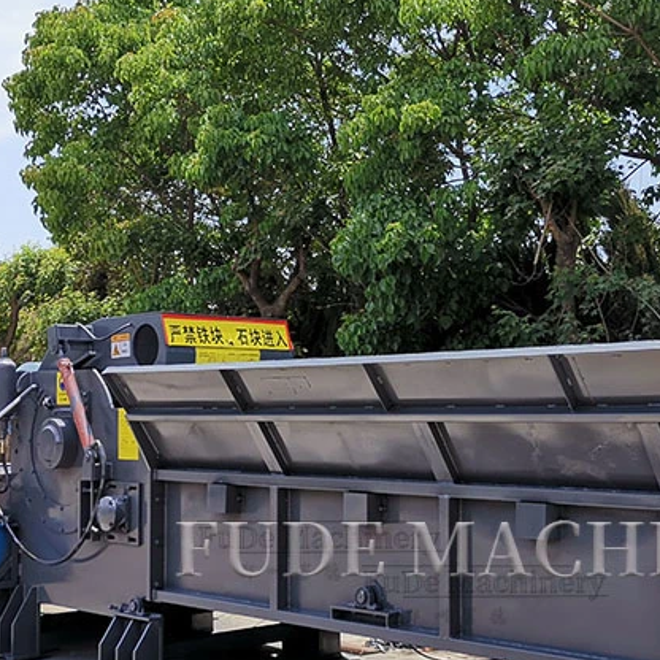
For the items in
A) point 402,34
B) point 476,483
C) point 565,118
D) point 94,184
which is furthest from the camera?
point 94,184

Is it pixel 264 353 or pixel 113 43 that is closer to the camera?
pixel 264 353

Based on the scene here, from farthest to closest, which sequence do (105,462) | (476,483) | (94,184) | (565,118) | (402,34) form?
(94,184)
(402,34)
(565,118)
(105,462)
(476,483)

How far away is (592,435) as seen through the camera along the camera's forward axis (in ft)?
13.6

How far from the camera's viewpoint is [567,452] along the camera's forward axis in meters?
4.25

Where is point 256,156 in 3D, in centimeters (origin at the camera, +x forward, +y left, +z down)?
(1175, 72, -170)

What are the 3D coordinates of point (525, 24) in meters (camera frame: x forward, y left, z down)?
(9.94, -1.63, -2.53)

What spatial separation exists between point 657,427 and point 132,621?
3232mm

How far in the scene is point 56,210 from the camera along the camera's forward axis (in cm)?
1423

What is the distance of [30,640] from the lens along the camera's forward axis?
676 centimetres

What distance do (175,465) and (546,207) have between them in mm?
4921

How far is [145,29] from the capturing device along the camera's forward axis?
14.4 metres

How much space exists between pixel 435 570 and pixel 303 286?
8.91 metres

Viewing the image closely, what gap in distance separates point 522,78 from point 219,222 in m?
5.48

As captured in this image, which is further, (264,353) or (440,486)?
(264,353)

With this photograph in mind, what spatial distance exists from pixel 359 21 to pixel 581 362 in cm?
842

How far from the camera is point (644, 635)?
4054 mm

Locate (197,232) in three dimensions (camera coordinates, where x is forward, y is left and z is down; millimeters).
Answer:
(14130, 1563, -1150)

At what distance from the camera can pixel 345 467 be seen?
16.7 ft

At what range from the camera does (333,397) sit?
16.2 ft

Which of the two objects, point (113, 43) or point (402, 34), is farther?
point (113, 43)

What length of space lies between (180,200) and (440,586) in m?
10.5

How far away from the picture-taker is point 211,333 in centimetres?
643
